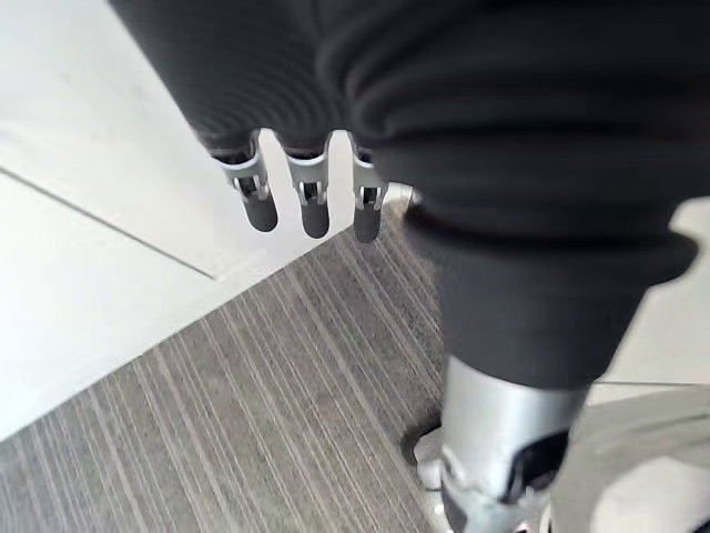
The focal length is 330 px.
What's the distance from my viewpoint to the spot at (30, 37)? Depth: 25.5 cm.
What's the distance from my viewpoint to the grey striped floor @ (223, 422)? Depth: 65.4 cm.
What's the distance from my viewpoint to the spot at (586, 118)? Depth: 6.5 cm.
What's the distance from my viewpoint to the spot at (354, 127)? Depth: 7.4 cm.
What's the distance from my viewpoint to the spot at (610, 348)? Depth: 9.8 cm.
